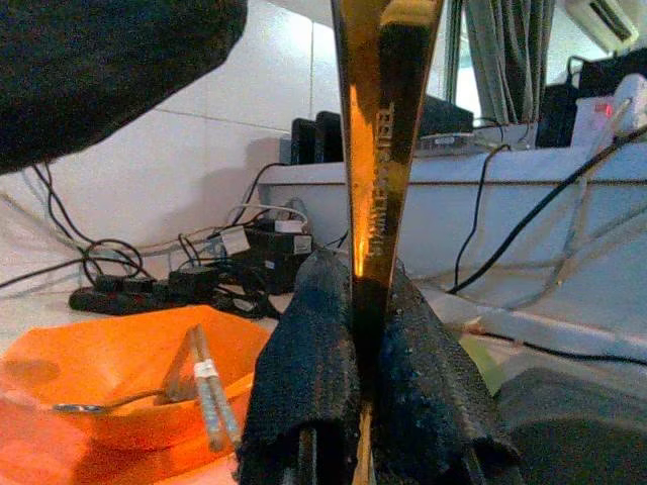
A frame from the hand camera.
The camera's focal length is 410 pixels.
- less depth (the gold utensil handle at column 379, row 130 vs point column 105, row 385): the gold utensil handle at column 379, row 130
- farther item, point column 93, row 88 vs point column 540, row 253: point column 540, row 253
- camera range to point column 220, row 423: 8 inches
